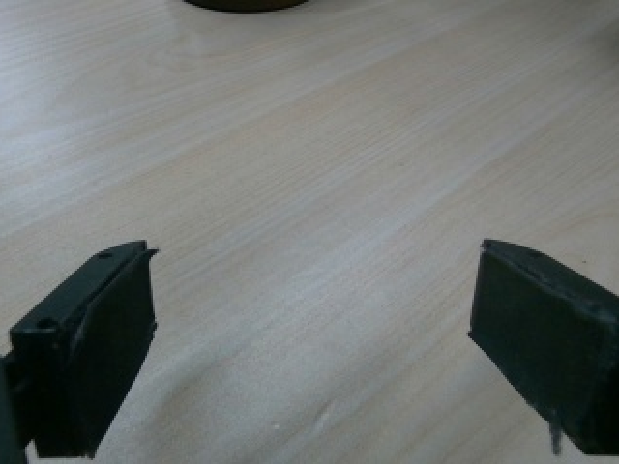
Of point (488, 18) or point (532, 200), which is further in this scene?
point (488, 18)

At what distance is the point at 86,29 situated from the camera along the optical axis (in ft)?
0.728

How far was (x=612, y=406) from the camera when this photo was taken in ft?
0.222

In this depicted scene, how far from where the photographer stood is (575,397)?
7.1 cm

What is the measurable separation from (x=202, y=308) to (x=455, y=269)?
0.085m

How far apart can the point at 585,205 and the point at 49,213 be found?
20.3 centimetres

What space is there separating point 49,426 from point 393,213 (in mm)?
126

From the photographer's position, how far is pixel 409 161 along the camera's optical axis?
178mm

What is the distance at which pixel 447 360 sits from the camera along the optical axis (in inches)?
4.96

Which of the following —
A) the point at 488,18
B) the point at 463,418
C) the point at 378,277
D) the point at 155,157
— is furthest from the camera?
the point at 488,18

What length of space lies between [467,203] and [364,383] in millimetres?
84

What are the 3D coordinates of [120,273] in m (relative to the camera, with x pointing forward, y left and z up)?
(0.078, 0.036, -0.008)

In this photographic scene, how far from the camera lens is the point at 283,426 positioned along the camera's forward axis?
11.0 cm

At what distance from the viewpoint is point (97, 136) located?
0.171 m

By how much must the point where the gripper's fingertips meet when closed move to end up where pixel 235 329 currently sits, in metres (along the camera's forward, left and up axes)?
(0.011, 0.024, -0.022)

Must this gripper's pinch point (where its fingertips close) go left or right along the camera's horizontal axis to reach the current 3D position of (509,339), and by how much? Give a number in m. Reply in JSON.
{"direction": "right", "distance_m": 0.038}

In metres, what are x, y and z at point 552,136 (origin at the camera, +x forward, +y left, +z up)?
(0.196, -0.109, 0.043)

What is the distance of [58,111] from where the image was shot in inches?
7.04

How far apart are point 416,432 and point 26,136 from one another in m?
0.183

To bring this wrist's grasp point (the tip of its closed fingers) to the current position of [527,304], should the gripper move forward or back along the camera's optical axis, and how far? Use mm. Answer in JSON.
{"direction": "back", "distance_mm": 32}

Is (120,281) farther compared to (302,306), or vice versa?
(302,306)

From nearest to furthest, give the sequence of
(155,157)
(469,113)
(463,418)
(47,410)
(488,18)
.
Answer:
(47,410) → (463,418) → (155,157) → (469,113) → (488,18)

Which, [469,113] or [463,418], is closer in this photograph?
[463,418]

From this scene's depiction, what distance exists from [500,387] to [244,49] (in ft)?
0.635

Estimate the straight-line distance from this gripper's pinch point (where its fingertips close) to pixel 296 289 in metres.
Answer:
0.025

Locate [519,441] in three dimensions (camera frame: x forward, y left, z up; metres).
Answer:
(0.114, -0.055, -0.055)

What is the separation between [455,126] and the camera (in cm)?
19.5
